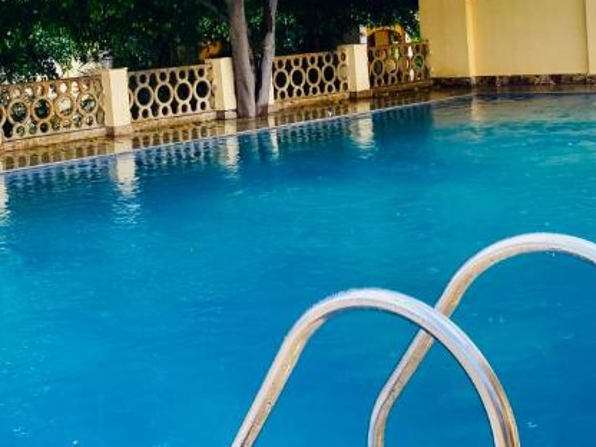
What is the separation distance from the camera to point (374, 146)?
14310 mm

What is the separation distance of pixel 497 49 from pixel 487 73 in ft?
1.90

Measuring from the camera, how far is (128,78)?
18.0 metres

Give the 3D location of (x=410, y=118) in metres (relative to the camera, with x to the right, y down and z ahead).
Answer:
(1.77, -1.70, 17.66)

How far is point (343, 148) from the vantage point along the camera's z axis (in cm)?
1432

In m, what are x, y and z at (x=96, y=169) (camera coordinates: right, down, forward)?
(-2.59, -0.69, 13.75)

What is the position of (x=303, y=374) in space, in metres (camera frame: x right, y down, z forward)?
(0.01, 0.75, 5.58)

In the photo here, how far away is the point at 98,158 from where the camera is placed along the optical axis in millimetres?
14813

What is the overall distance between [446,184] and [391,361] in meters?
5.28

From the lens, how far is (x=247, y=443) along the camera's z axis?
108 inches

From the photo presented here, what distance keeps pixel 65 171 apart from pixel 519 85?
11456 millimetres

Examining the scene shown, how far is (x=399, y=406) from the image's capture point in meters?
5.10

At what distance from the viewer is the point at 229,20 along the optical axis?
18.9 m

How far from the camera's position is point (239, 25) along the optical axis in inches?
741

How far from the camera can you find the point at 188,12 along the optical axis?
2159cm
